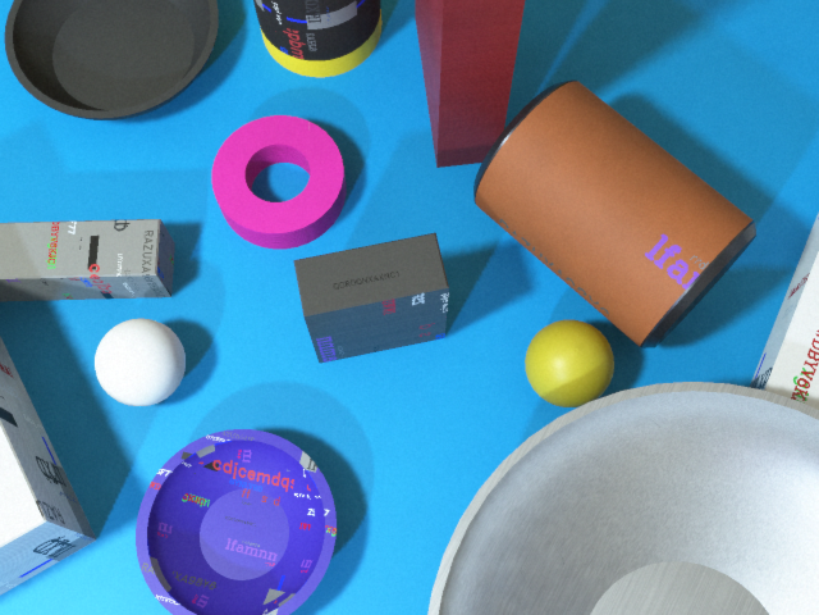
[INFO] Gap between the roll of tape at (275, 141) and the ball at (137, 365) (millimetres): 60
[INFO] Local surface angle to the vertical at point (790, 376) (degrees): 90
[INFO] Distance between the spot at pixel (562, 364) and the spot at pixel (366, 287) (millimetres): 92
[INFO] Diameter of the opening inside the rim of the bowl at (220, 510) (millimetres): 76
